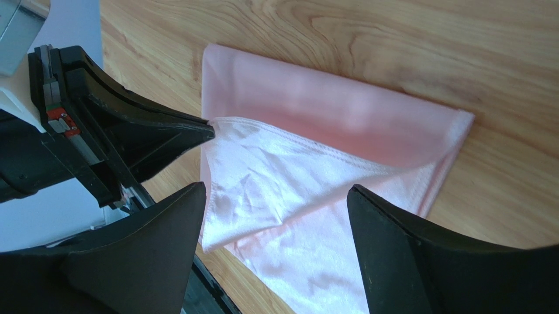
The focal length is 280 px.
The surface at x=216, y=228 appears at a camera distance of 332 mm.
The estimated distance from the surface at x=216, y=228 to the surface at x=156, y=254 is 248 mm.
The camera sees the surface at x=328, y=213 at a depth of 244 mm.
Straight-line distance, the surface at x=48, y=79 to the surface at x=341, y=130: 192 mm.
